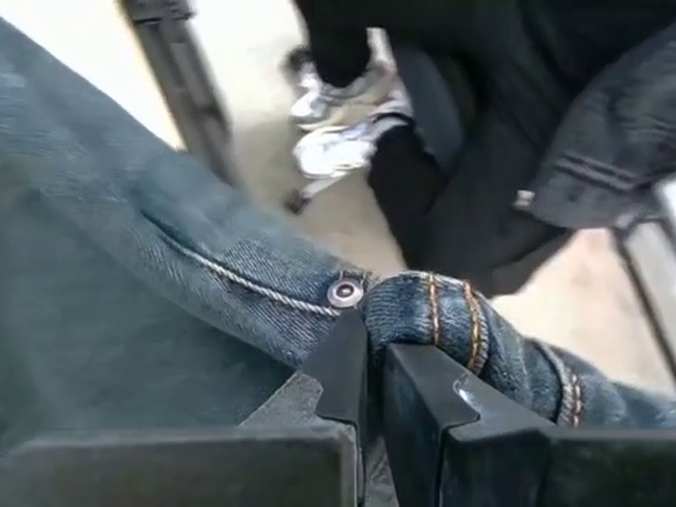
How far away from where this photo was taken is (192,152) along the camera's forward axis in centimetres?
22.9

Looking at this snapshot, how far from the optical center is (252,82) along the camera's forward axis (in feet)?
3.799

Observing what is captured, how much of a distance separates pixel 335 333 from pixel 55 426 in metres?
0.109

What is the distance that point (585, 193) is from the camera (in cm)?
55.6

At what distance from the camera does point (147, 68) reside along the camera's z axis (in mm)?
224

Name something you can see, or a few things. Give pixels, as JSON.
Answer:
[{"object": "rivet", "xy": [345, 292]}]

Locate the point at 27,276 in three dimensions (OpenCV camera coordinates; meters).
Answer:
(-0.101, 0.008, 0.145)

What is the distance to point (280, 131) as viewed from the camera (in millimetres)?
1175

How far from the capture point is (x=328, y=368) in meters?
0.075

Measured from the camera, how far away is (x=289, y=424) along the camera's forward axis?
0.058m

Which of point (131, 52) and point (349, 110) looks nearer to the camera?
point (131, 52)

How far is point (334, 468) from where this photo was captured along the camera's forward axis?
0.116 ft

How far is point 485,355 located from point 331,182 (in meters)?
1.115

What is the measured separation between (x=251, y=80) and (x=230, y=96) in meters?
0.074

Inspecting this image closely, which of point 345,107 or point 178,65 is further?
point 345,107

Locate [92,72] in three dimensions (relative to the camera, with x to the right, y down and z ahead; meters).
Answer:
(-0.116, -0.086, 0.212)

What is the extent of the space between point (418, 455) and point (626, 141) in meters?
0.557

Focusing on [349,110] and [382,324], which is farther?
[349,110]
